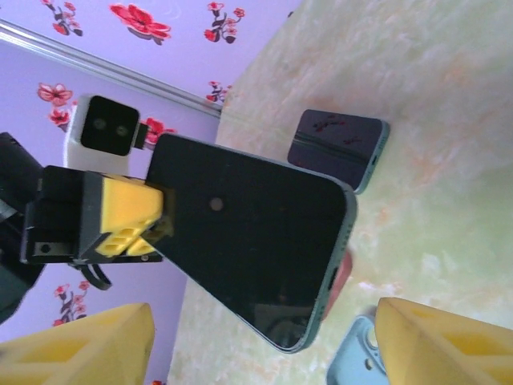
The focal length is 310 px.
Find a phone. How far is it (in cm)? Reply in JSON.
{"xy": [259, 230], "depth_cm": 13.6}
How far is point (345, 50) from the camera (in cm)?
36.5
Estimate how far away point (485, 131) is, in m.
0.197
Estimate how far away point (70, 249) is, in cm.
22.1
